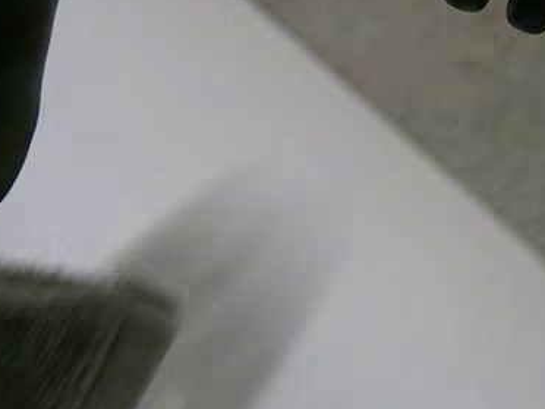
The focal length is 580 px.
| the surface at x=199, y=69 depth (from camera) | 49.7 cm. |
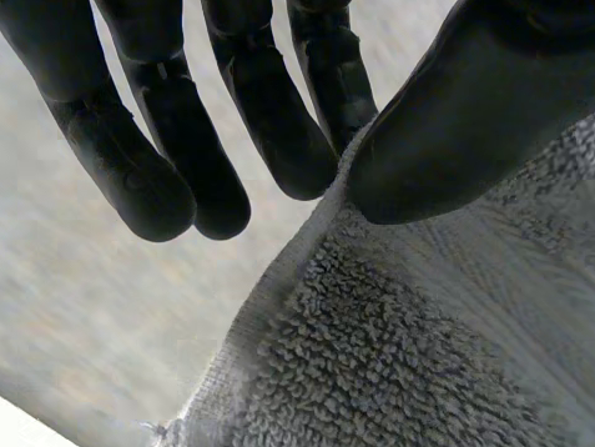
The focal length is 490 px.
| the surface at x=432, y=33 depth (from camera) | 71.5 cm. |
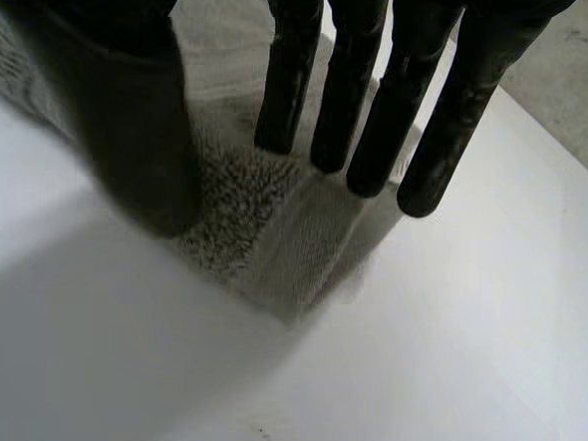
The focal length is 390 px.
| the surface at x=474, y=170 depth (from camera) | 39.7 cm. |
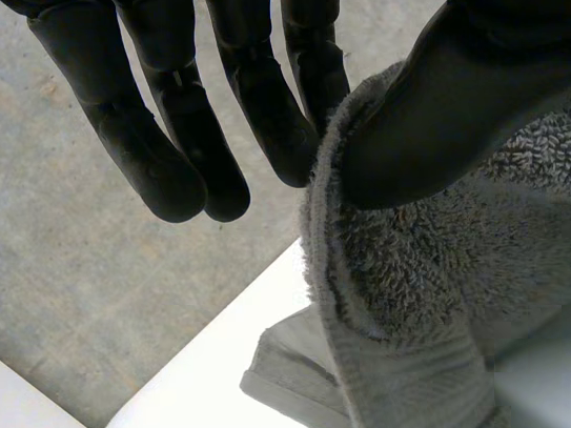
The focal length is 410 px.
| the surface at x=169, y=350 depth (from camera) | 65.2 cm. |
